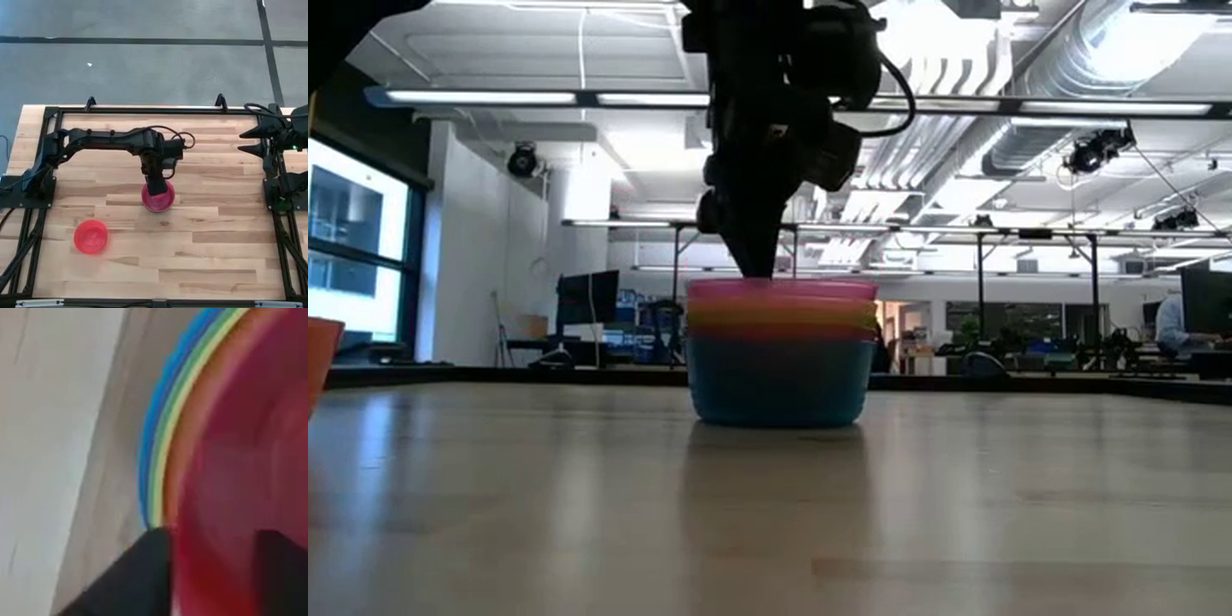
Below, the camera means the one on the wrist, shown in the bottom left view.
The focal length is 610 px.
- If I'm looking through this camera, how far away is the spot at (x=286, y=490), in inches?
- The depth is 6.3 in.
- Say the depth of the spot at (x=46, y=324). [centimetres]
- Its depth is about 17.7 cm.
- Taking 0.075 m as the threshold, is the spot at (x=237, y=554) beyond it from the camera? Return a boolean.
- True
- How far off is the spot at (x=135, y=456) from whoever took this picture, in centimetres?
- Roughly 19.3 cm from the viewpoint.
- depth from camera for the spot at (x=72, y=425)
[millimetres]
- 188 mm, roughly.
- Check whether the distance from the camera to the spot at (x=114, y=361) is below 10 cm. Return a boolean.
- False
